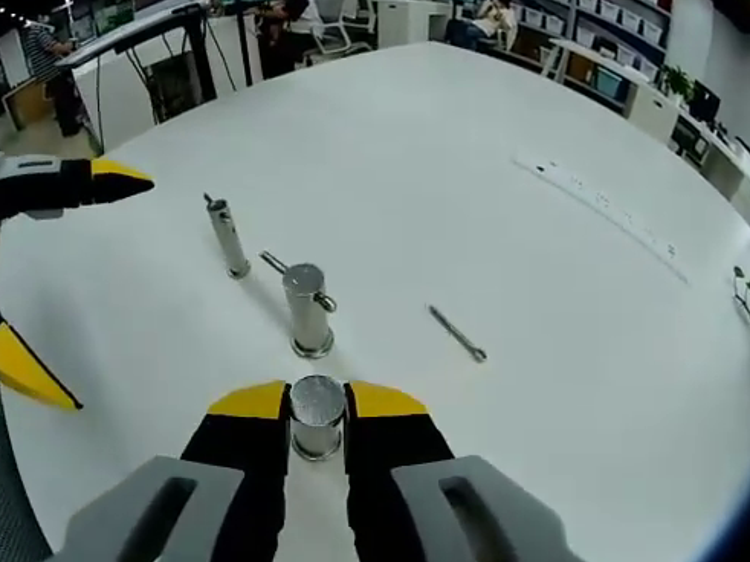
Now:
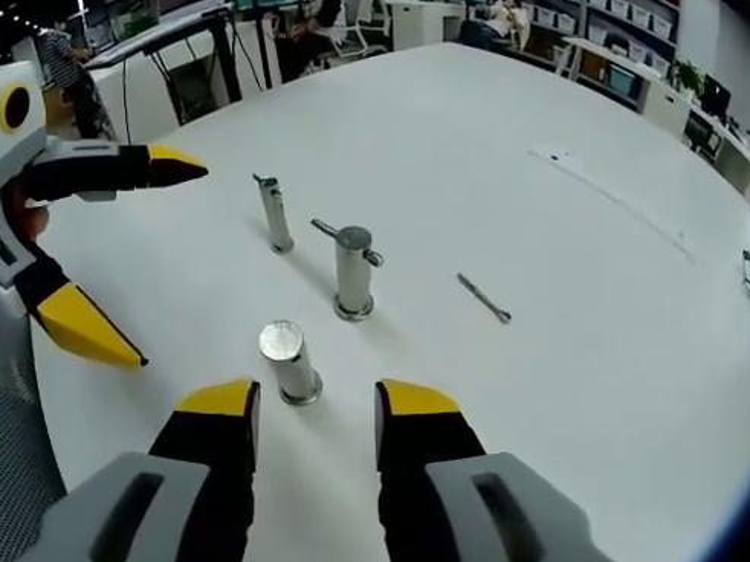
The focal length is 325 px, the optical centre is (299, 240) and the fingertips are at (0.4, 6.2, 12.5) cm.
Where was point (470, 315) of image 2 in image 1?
[442, 353]
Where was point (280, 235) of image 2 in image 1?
[235, 260]
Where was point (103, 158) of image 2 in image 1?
[45, 175]
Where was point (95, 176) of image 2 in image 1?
[40, 194]
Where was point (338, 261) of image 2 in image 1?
[289, 301]
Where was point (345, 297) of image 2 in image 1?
[302, 334]
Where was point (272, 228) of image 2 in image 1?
[226, 252]
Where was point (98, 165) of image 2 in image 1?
[42, 183]
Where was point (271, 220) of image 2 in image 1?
[223, 245]
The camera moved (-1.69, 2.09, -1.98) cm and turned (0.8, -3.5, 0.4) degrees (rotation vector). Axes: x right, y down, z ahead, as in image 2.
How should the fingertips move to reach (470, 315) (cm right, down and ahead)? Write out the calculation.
In image 1: (442, 353)
Lens distortion: too large to triangulate
Estimated depth ≈ 19.2 cm
Right of the camera ≈ 11.5 cm
Down from the camera ≈ 5.0 cm
Offset = (right, down, depth) − fingertips = (11.5, 5.0, 19.2) − (0.4, 6.2, 12.5) = (11.1, -1.2, 6.7) cm
Between the fingers? no
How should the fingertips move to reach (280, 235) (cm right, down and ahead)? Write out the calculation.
In image 1: (235, 260)
Lens distortion: small
Without the rotation = (235, 260) rotated by (-0.8, 3.5, -0.4) degrees = (256, 265)
Parallax in y = 265 − 235 = 30 px
Pixels from centre = 265 − 240 = 25 px
Depth = (focal length × move down − pixels from centre × move ahead) / parallax = (325 × 2.09 − 25 × (-1.98)) / 30 = (679.25 − (-49.5)) / 30 = 728.75 / 30 = 24.3 cm
Right of the camera = (x − centre x) × depth / focal length = (280 − 299) × 24.3 / 325 = -1.4 cm
Down from the camera = (y − centre y) × depth / focal length = (235 − 240) × 24.3 / 325 = -0.4 cm
Offset = (right, down, depth) − fingertips = (-1.4, -0.4, 24.3) − (0.4, 6.2, 12.5) = (-1.8, -6.6, 11.8) cm
Between the fingers? no
